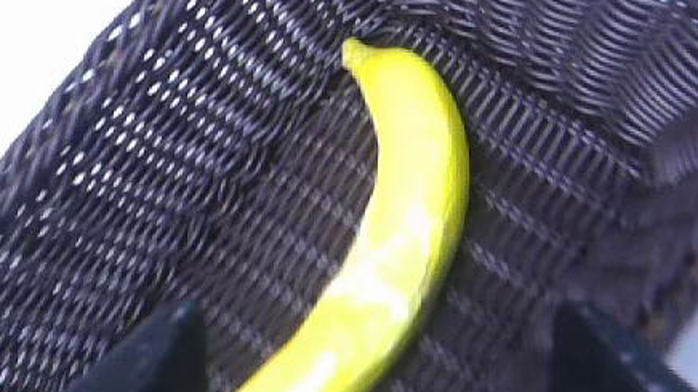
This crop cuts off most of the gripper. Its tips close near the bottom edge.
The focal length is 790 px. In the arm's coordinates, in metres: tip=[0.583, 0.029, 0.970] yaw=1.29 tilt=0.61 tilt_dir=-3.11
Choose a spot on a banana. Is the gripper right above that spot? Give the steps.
Banana: pixel (381, 253)
Where the gripper would land: (468, 340)
Offset right in the picture ~ -0.030 m
Offset up in the picture ~ 0.031 m
Picture right, in the arm's axes = (cos(yaw), sin(yaw)) = (cos(1.29), sin(1.29)) = (0.277, 0.961)
Picture up, in the arm's axes = (-sin(yaw), cos(yaw)) = (-0.961, 0.277)
Move = offset right * picture right + offset up * picture up = -0.030 * (0.277, 0.961) + 0.031 * (-0.961, 0.277) = (-0.038, -0.020) m
Target = tip + move = (0.583, 0.029) + (-0.038, -0.020) = (0.545, 0.009) m
Distance to move = sqrt((-0.038)**2 + (-0.020)**2) = 0.043 m
Lined up (within 0.02 m)? 0.043 >= 0.02, so no
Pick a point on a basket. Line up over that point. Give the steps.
Basket: pixel (597, 61)
Where the gripper would land: (468, 340)
Offset right in the picture ~ 0.049 m
Offset up in the picture ~ 0.096 m
Picture right, in the arm's axes = (cos(yaw), sin(yaw)) = (cos(1.29), sin(1.29)) = (0.277, 0.961)
Picture up, in the arm's axes = (-sin(yaw), cos(yaw)) = (-0.961, 0.277)
Move = offset right * picture right + offset up * picture up = 0.049 * (0.277, 0.961) + 0.096 * (-0.961, 0.277) = (-0.079, 0.074) m
Target = tip + move = (0.583, 0.029) + (-0.079, 0.074) = (0.504, 0.103) m
Distance to move = sqrt((-0.079)**2 + 0.074**2) = 0.108 m
Lined up already (within 0.02 m)? 0.108 >= 0.02, so no
